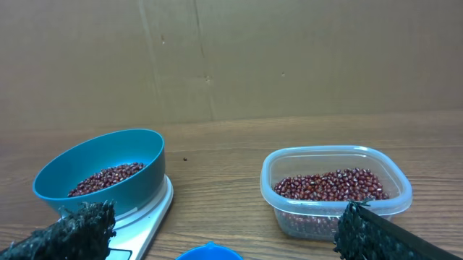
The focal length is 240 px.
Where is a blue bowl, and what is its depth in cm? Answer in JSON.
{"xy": [126, 146], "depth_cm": 40.2}
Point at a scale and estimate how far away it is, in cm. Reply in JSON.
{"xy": [139, 222], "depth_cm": 31.4}
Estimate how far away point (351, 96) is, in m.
0.57
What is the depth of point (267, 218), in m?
0.32
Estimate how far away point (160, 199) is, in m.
0.34
